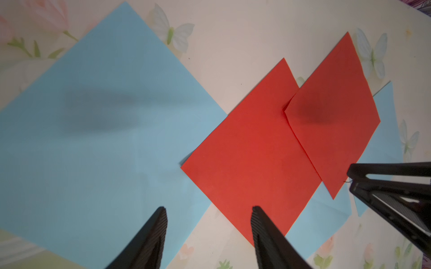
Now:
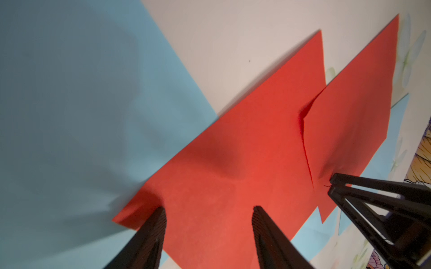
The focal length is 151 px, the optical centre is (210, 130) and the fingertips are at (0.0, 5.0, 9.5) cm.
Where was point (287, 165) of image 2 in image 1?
[282, 145]
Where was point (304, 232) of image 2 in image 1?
[314, 204]
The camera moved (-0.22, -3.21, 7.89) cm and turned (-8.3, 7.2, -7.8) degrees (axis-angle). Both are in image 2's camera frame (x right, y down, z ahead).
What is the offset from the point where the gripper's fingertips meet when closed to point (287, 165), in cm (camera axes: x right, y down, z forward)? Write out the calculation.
Match in image 1: (282, 145)
Lens distortion: small
Corrected for the turn = (282, 145) rotated by (8.3, -7.2, 7.8) degrees = (258, 131)
Shift in y = 131 − 165 = -34 px
Pixels from centre = 131 − 130 = 1 px
Depth = (focal length × move down − pixels from centre × move ahead) ÷ shift = (151 × (-3.21) − 1 × 7.89) ÷ (-34) = (-484.71 − 7.89) ÷ (-34) = -492.6 ÷ (-34) = 14.5 cm
Right of the camera ≈ 7.3 cm
Down from the camera ≈ 3.2 cm
From the fingertips = (right, down, depth) − fingertips = (7.3, 3.2, 14.5) − (0.0, 5.0, 9.5) = (7.3, -1.8, 5.0) cm
Is that point where the fingertips would close? no
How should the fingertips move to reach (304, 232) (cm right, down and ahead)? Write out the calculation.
Match in image 1: (314, 204)
Lens distortion: small
Corrected for the turn = (314, 204) rotated by (8.3, -7.2, 7.8) degrees = (275, 185)
Shift in y = 185 − 232 = -47 px
Pixels from centre = 185 − 130 = 55 px
Depth = (focal length × move down − pixels from centre × move ahead) ÷ shift = (151 × (-3.21) − 55 × 7.89) ÷ (-47) = (-484.71 − 433.95) ÷ (-47) = -918.66 ÷ (-47) = 19.5 cm
Right of the camera ≈ 12.0 cm
Down from the camera ≈ 12.3 cm
From the fingertips = (right, down, depth) − fingertips = (12.0, 12.3, 19.5) − (0.0, 5.0, 9.5) = (12.0, 7.3, 10.0) cm
Is that point where the fingertips would close? no
